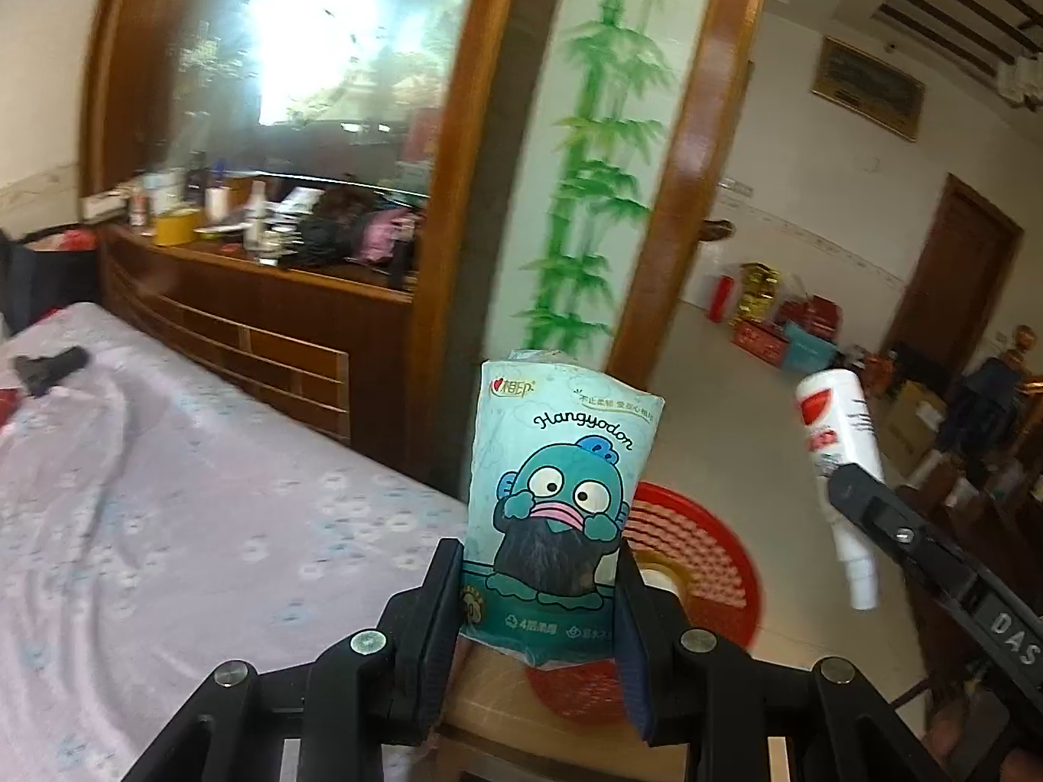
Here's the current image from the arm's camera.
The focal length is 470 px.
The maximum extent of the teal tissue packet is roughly 2.7 inches.
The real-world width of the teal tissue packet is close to 1.4 inches.
